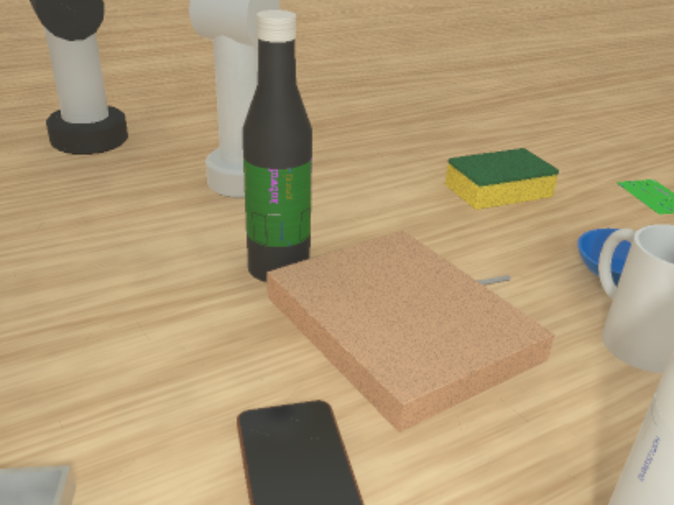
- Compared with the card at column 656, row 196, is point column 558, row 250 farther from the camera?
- no
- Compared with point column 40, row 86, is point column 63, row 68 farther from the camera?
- no
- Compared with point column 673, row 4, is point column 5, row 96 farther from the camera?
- no
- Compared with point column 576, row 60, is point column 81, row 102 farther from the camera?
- no
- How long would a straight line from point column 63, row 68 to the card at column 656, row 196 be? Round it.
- About 73 centimeters, straight-line.
